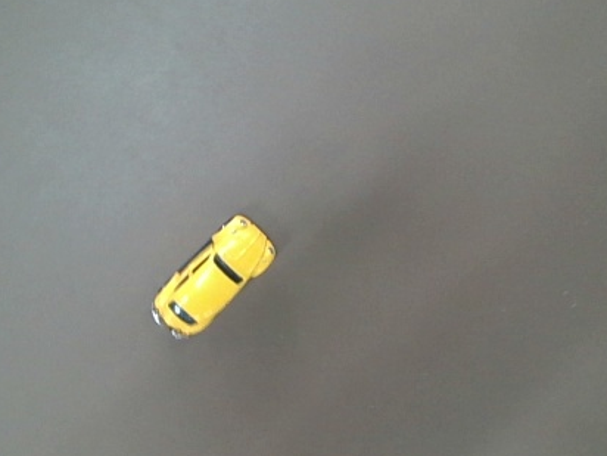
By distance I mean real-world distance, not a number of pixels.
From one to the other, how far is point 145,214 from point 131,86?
98 millimetres

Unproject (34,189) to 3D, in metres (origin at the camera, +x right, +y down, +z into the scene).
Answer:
(-0.206, -0.029, 0.438)

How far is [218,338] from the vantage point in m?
0.478

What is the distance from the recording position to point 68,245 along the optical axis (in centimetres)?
44.8

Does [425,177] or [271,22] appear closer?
[271,22]

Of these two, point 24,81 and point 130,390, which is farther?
point 130,390

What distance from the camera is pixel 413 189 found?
1.586ft

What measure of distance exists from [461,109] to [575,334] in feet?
0.778

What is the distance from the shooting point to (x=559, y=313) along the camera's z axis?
523 mm

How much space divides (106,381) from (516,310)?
1.200ft

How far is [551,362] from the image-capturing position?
1.737 ft

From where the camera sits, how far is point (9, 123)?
0.428m

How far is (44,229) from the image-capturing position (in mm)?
443

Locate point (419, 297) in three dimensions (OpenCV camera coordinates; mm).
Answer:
(101, 61, 499)

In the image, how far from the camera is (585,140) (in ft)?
1.640

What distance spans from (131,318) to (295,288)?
0.451 ft

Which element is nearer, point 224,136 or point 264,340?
point 224,136
